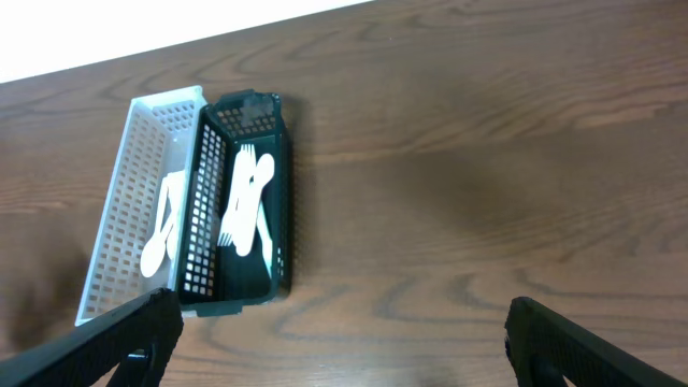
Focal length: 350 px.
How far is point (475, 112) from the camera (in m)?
0.516
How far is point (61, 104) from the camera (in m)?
0.717
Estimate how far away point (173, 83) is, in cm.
67.5
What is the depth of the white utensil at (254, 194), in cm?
52.3
